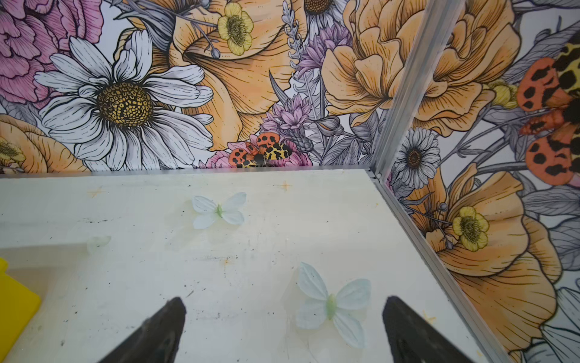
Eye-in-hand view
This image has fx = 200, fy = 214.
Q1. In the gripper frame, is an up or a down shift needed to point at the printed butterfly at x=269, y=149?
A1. down

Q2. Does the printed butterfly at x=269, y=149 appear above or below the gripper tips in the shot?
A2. above

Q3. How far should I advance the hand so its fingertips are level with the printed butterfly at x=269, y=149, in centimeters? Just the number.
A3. 42.2

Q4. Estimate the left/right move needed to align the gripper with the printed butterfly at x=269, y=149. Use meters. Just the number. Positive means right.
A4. -0.033

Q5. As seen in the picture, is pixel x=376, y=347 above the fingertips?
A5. no

